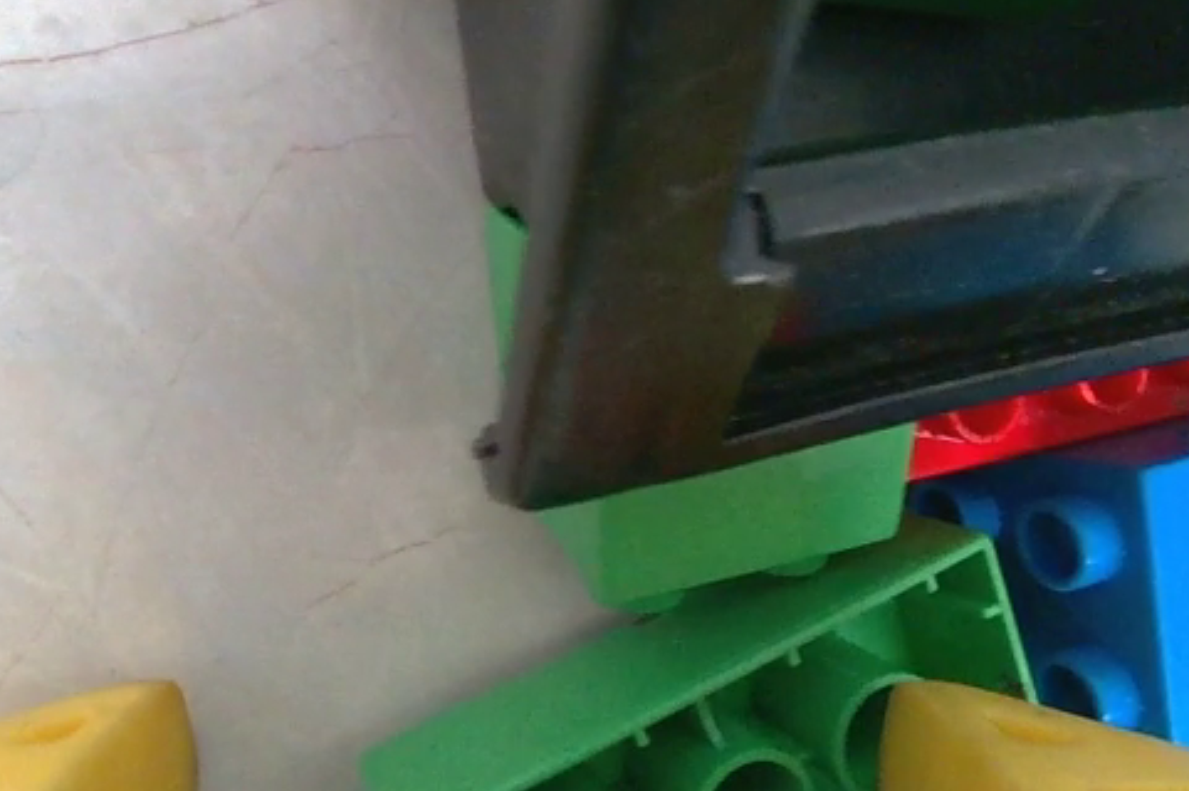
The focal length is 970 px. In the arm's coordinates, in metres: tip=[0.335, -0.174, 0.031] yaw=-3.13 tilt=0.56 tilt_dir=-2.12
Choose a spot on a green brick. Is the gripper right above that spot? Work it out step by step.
Green brick: pixel (718, 774)
Spot straight below the gripper: (537, 736)
Error right in the image ≈ 0.012 m
Error up in the image ≈ -0.001 m
Image right, in the arm's axes = (cos(yaw), sin(yaw)) = (cos(-3.13), sin(-3.13)) = (-1.000, -0.012)
Image up, in the arm's axes = (-sin(yaw), cos(yaw)) = (0.012, -1.000)
Move = error right · image right + error up · image up = 0.012 · (-1.000, -0.012) + (-0.001) · (0.012, -1.000) = (-0.012, 0.001) m
New position = tip + move = (0.335, -0.174) + (-0.012, 0.001) = (0.323, -0.173) m
Length of the move = √((-0.012)² + 0.001²) = 0.012 m
Lined up (within 0.02 m)? 0.012 < 0.02, so yes
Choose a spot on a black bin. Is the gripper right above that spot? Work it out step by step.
Black bin: pixel (641, 144)
Spot straight below the gripper: (537, 736)
Error right in the image ≈ -0.010 m (as if seen from straight overhead; perspective puts the point's pixel right of the landing spot)
Error up in the image ≈ 0.045 m
Image right, in the arm's axes = (cos(yaw), sin(yaw)) = (cos(-3.13), sin(-3.13)) = (-1.000, -0.012)
Image up, in the arm's axes = (-sin(yaw), cos(yaw)) = (0.012, -1.000)
Move = error right · image right + error up · image up = -0.010 · (-1.000, -0.012) + 0.045 · (0.012, -1.000) = (0.011, -0.045) m
New position = tip + move = (0.335, -0.174) + (0.011, -0.045) = (0.346, -0.219) m
Length of the move = √(0.011² + (-0.045)²) = 0.046 m
Lined up (within 0.02 m)? 0.046 ≥ 0.02, so no
